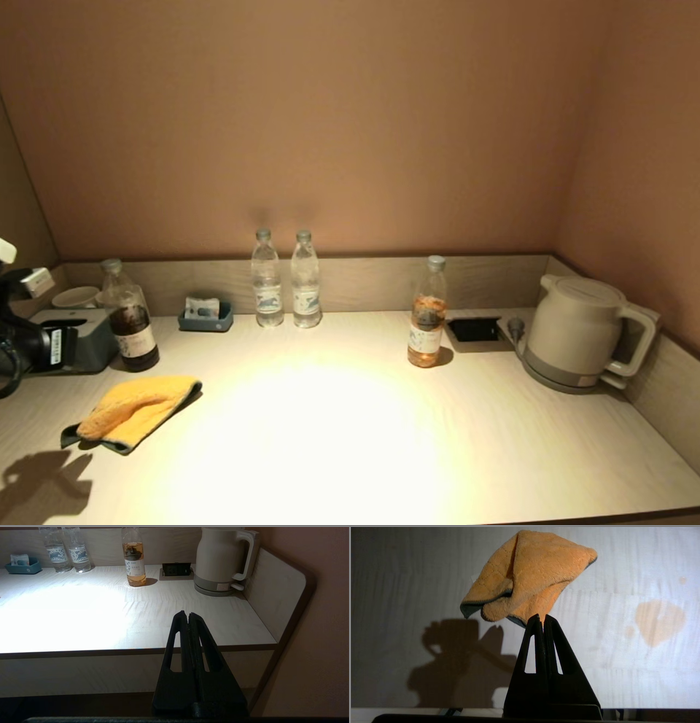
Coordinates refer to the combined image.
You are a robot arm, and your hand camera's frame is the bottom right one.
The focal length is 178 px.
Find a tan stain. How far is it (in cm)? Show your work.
Pixel: (658, 621)
Opposite edges: (649, 601), (671, 637)
Apparent size = √((671 - 649)² + (637 - 601)²) = 42 px
Actual size ≈ 8.3 cm
Depth = focal length · actual size / apparent size = 178 · 8.3 / 42 = 35.2 cm
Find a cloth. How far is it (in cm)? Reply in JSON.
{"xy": [528, 576], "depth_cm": 22.0}
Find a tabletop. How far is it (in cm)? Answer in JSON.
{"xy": [623, 679], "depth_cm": 32.6}
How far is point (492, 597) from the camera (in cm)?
24.4
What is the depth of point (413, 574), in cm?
26.9
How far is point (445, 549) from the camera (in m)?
0.275
